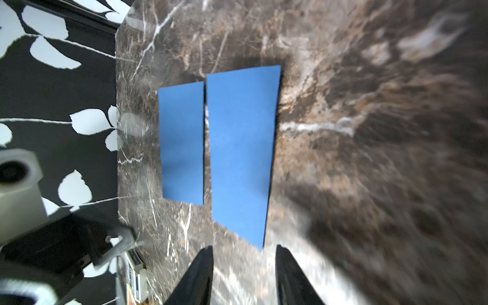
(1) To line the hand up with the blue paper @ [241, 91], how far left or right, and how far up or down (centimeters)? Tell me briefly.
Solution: Go 0.1cm to the left and 7.1cm up.
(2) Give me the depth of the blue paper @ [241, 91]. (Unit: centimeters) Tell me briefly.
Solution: Its depth is about 13.1cm.
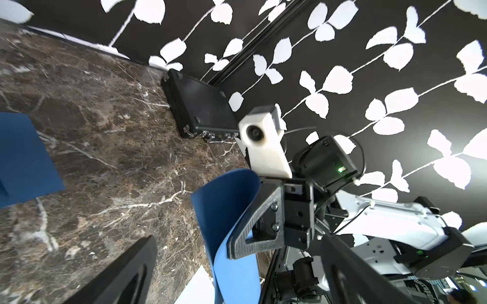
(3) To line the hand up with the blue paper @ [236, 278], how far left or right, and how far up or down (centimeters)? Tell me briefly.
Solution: Go 0.3cm to the left and 6.8cm down.
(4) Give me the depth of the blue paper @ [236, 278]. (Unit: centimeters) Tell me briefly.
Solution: Its depth is about 14.3cm.
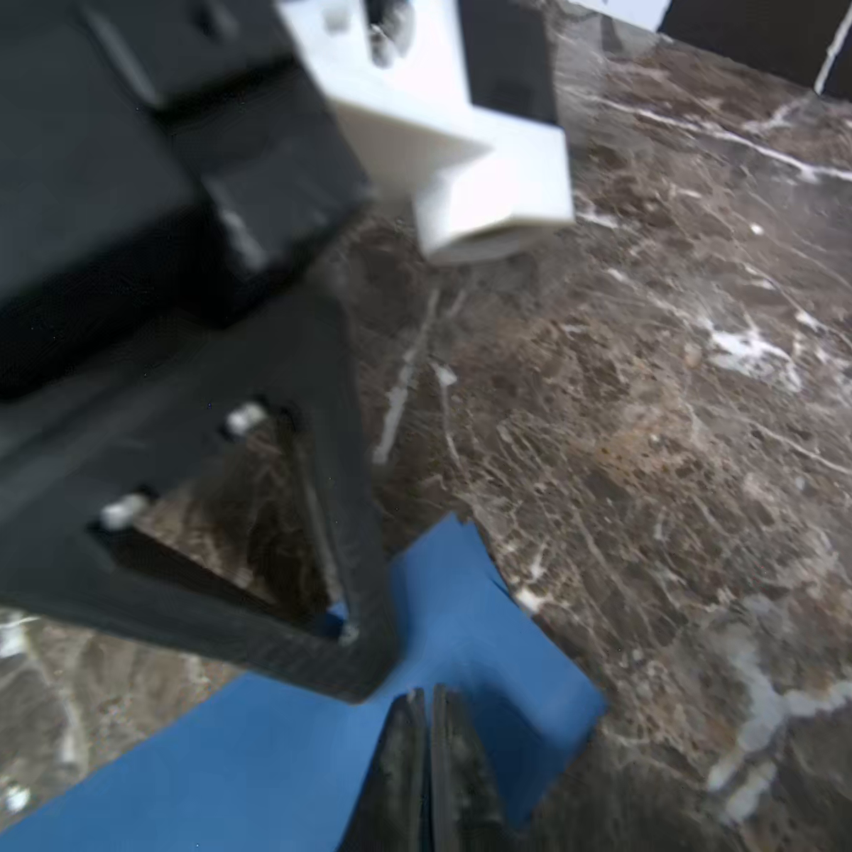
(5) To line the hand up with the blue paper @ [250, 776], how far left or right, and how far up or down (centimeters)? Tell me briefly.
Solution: Go 3.7cm to the left and 1.8cm down.
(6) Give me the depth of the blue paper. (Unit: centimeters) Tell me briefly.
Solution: Its depth is about 10.2cm.
